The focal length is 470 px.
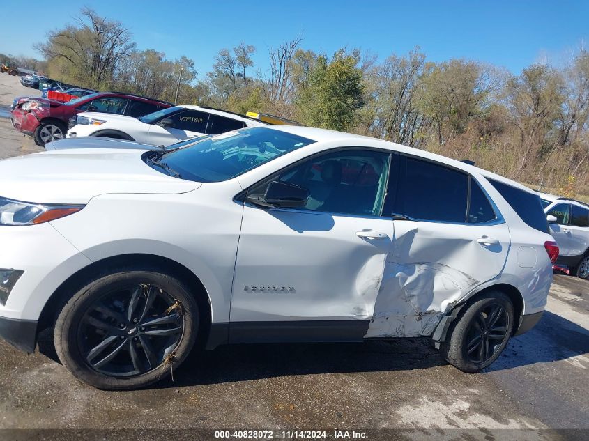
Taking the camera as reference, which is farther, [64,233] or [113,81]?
[113,81]

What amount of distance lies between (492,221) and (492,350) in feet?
3.96

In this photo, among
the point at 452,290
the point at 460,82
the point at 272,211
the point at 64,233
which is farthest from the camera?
the point at 460,82

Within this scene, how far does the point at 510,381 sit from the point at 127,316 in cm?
346

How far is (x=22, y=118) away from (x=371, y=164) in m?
10.3

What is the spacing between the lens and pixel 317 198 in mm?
3342

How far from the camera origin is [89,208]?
2.66 meters

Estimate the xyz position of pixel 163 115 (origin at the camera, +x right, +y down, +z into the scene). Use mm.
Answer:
(-2713, -2165, 9773)

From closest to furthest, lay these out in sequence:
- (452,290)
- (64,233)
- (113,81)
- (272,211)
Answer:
(64,233) → (272,211) → (452,290) → (113,81)

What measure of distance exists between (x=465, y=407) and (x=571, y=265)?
7.90 meters

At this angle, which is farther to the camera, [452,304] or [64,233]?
[452,304]

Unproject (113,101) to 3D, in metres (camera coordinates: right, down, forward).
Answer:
(-4.36, -2.88, 11.41)

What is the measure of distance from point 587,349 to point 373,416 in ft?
12.2

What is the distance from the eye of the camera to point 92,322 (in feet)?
9.01

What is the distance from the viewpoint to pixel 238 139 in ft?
13.0

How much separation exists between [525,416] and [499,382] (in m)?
0.57

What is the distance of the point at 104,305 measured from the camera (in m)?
2.76

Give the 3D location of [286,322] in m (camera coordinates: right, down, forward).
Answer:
(-0.05, 0.70, 3.23)

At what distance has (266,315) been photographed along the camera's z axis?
124 inches

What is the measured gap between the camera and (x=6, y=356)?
3.09 meters

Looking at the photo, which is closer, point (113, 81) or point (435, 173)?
point (435, 173)

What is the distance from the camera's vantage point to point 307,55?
37.1 meters

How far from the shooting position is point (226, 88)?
5719cm
